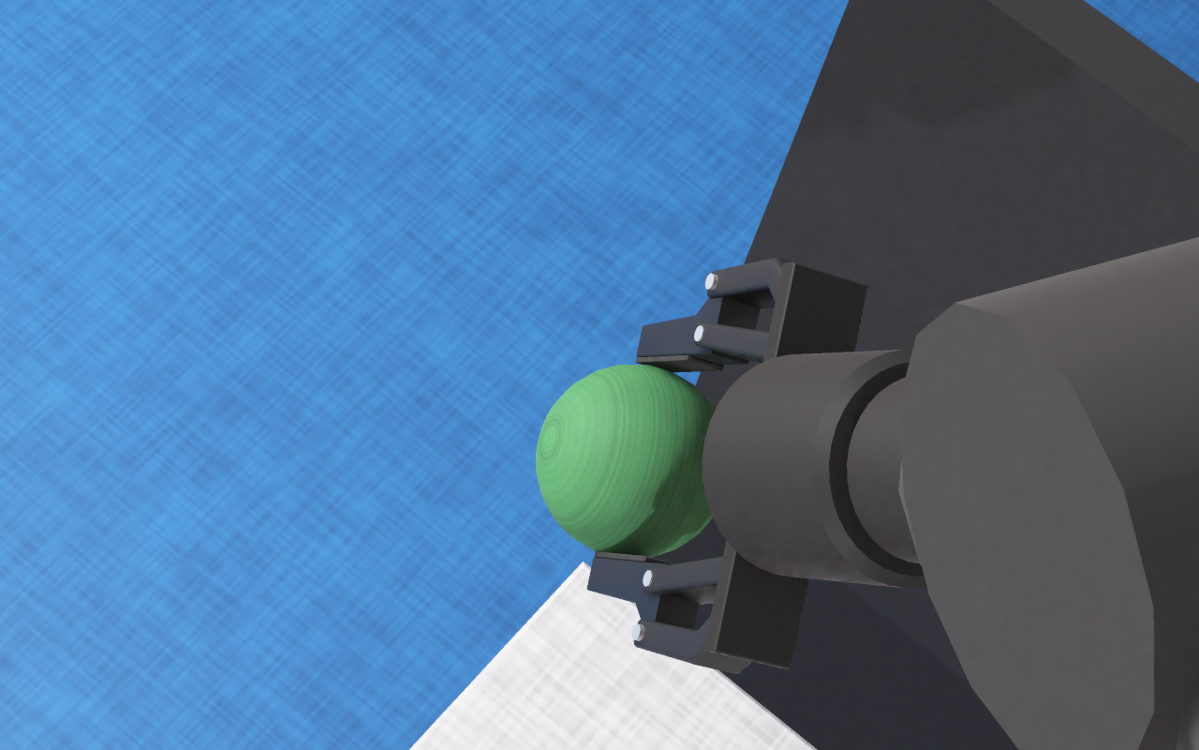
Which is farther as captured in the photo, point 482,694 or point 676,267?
point 676,267

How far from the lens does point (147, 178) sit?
1789 millimetres

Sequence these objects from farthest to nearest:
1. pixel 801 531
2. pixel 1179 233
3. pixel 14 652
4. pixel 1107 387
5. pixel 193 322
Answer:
pixel 193 322 → pixel 14 652 → pixel 1179 233 → pixel 801 531 → pixel 1107 387

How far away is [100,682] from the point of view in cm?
161.3

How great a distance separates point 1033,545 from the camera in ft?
1.688

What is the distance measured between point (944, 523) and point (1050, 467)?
0.179 feet

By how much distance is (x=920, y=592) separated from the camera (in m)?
0.975

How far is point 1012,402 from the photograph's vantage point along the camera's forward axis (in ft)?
1.666

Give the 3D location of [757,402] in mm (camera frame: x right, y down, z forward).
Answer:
(39, 7, 664)

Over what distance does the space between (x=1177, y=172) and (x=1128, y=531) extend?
27.7 centimetres

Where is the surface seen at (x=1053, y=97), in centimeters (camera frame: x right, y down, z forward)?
(12.7, -7.8, 74.5)

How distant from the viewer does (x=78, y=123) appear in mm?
1802

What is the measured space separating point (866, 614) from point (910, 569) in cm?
37.5

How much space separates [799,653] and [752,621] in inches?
15.20

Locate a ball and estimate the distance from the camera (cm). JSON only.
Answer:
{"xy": [627, 460], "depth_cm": 74.6}

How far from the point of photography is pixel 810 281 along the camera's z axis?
0.698m

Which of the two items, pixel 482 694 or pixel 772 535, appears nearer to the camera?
pixel 772 535

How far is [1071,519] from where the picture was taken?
1.631 feet
